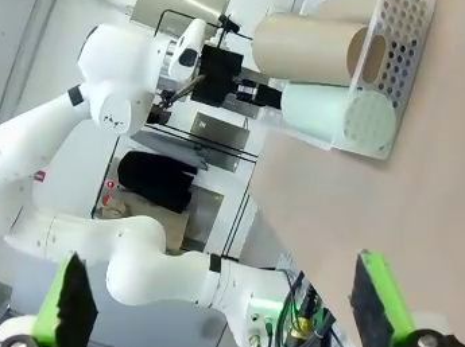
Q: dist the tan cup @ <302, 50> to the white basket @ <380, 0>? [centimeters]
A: 10.2cm.
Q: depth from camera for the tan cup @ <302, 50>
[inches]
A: 20.7in.
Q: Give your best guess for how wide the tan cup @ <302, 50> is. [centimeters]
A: 7.2cm.
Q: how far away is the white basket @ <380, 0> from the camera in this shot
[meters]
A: 0.474m.
